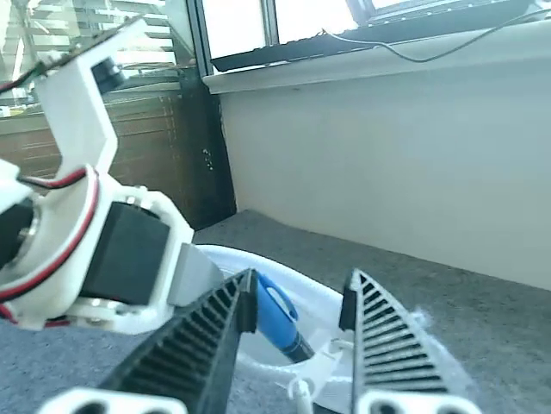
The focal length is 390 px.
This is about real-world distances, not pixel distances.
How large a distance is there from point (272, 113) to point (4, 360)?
19.00 inches

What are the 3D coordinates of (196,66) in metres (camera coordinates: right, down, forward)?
(-0.161, -0.253, 0.701)

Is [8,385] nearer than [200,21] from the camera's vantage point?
Yes

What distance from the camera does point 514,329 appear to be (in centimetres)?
36.4

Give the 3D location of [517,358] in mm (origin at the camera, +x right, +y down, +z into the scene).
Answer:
(198, 129, 331)

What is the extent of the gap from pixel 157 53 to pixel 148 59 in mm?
19

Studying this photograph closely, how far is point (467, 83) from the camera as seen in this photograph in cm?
41.2

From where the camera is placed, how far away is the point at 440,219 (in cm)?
48.9

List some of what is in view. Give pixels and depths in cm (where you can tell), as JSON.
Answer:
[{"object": "blue pen", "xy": [281, 320]}, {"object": "pale wall", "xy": [387, 164], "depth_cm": 51.5}]

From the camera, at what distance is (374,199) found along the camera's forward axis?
551mm

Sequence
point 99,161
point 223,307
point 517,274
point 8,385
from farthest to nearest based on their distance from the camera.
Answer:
point 517,274
point 8,385
point 99,161
point 223,307

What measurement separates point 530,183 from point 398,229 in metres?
0.177

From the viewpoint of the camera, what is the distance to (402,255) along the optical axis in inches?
20.76

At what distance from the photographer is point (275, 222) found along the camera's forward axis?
0.709 metres

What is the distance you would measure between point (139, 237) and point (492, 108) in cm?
39.2

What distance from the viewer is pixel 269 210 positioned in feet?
2.403

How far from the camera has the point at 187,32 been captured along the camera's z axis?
68.2cm

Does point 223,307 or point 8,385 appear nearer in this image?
point 223,307
